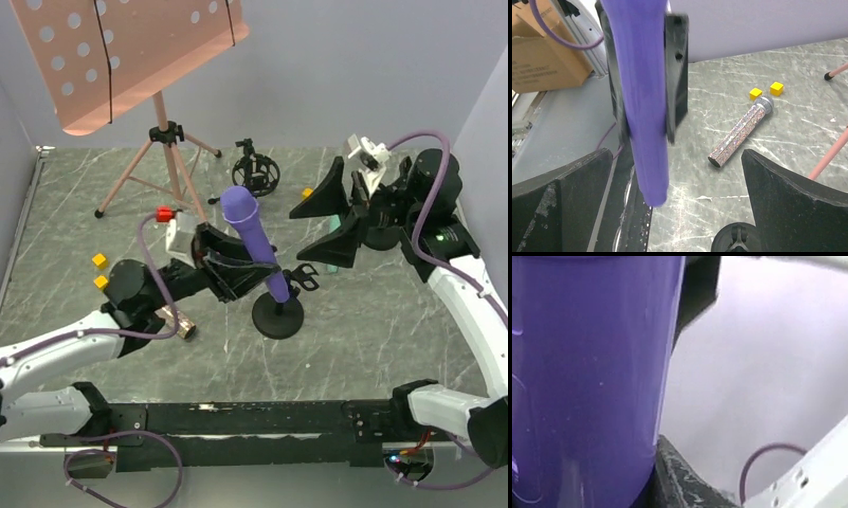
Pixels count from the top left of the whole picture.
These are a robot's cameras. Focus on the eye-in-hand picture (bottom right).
Operator: How far off is the purple microphone located at x=578, y=324 from whoever took this picture in meters?
Robot: 0.077
Operator: Estimate the distance that separates the spot at pixel x=613, y=314 and the purple microphone located at x=578, y=324. Use meters.
Robot: 0.005
Operator: Next: the spot at pixel x=716, y=404 or the spot at pixel x=613, y=314, which is closer to the camera?
Robot: spot at pixel x=613, y=314
Operator: Looking at this photo, what's the depth of the spot at pixel x=744, y=358 in meters?
Robot: 0.727
Operator: What distance is the spot at pixel x=704, y=489 from the camera at in meters?
Robot: 0.103
Operator: Figure out whether the spot at pixel x=732, y=321 or the spot at pixel x=566, y=347 is nearer the camera.
Robot: spot at pixel x=566, y=347
Operator: Tell me the distance from the viewpoint to the spot at pixel x=657, y=495. Use meters.
Robot: 0.110
